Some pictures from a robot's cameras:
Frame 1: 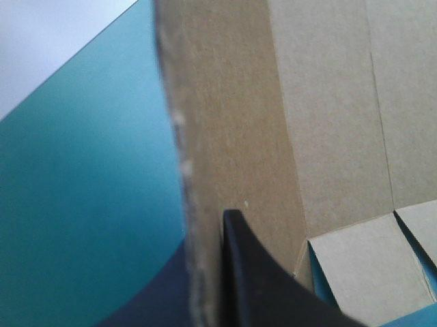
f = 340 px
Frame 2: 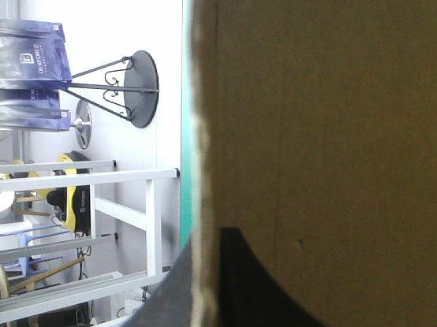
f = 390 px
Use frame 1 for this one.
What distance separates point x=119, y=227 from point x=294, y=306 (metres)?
0.345
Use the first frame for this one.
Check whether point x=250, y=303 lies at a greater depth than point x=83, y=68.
No
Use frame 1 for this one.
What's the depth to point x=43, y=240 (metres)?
0.385
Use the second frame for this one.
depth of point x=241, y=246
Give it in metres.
0.102
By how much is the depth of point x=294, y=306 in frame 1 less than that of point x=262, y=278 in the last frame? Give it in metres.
0.023
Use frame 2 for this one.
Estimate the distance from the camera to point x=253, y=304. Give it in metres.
0.077
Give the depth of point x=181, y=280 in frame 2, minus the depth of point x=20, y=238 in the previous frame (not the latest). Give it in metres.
-0.302
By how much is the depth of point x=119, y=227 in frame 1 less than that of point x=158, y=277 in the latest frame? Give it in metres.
3.056
